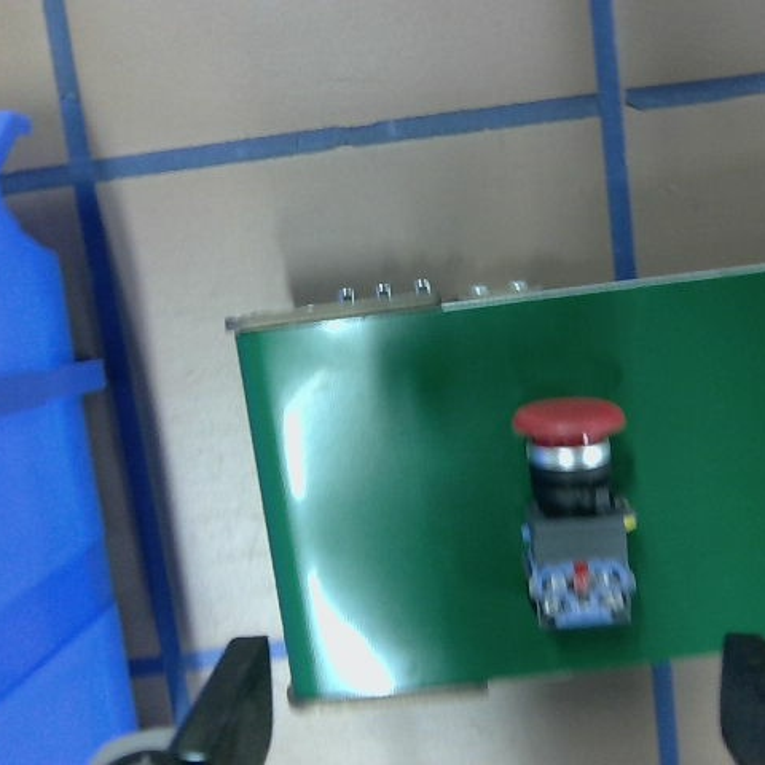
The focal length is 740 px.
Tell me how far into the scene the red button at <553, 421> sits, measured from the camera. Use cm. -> 26.8 cm
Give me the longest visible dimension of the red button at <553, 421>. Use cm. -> 4.1 cm
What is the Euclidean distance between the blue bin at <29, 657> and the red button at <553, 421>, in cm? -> 22.0 cm
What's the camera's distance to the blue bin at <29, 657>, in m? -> 0.284 m
